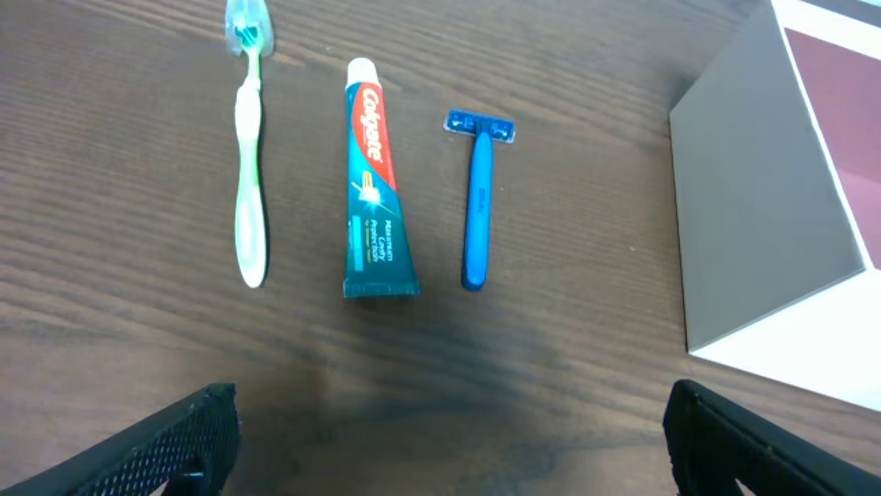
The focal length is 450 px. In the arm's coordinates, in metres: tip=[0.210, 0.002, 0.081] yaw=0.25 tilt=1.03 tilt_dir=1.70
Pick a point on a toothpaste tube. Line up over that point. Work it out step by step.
Toothpaste tube: at (380, 274)
Spot straight below the gripper: (388, 462)
Offset right in the image ~ -0.011 m
Offset up in the image ~ 0.076 m
Image right, in the arm's axes = (cos(yaw), sin(yaw)) = (cos(0.25), sin(0.25)) = (0.969, 0.247)
Image up, in the arm's axes = (-sin(yaw), cos(yaw)) = (-0.247, 0.969)
Move = offset right * image right + offset up * image up = -0.011 * (0.969, 0.247) + 0.076 * (-0.247, 0.969) = (-0.029, 0.071) m
Goal = tip + move = (0.210, 0.002) + (-0.029, 0.071) = (0.181, 0.073) m
Length of the move = sqrt((-0.029)**2 + 0.071**2) = 0.077 m
Lined up before moving (within 0.02 m)? 0.077 >= 0.02, so no
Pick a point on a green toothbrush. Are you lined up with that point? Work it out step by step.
Green toothbrush: at (249, 28)
Spot straight below the gripper: (388, 462)
Offset right in the image ~ -0.101 m
Offset up in the image ~ 0.223 m
Image right, in the arm's axes = (cos(yaw), sin(yaw)) = (cos(0.25), sin(0.25)) = (0.969, 0.247)
Image up, in the arm's axes = (-sin(yaw), cos(yaw)) = (-0.247, 0.969)
Move = offset right * image right + offset up * image up = -0.101 * (0.969, 0.247) + 0.223 * (-0.247, 0.969) = (-0.153, 0.191) m
Goal = tip + move = (0.210, 0.002) + (-0.153, 0.191) = (0.057, 0.193) m
Length of the move = sqrt((-0.153)**2 + 0.191**2) = 0.245 m
Lined up (within 0.02 m)? 0.245 >= 0.02, so no
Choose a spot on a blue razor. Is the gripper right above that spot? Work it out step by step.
Blue razor: at (490, 130)
Spot straight below the gripper: (388, 462)
Offset right in the image ~ 0.045 m
Offset up in the image ~ 0.180 m
Image right, in the arm's axes = (cos(yaw), sin(yaw)) = (cos(0.25), sin(0.25)) = (0.969, 0.247)
Image up, in the arm's axes = (-sin(yaw), cos(yaw)) = (-0.247, 0.969)
Move = offset right * image right + offset up * image up = 0.045 * (0.969, 0.247) + 0.180 * (-0.247, 0.969) = (-0.001, 0.186) m
Goal = tip + move = (0.210, 0.002) + (-0.001, 0.186) = (0.209, 0.188) m
Length of the move = sqrt((-0.001)**2 + 0.186**2) = 0.186 m
Lined up (within 0.02 m)? 0.186 >= 0.02, so no
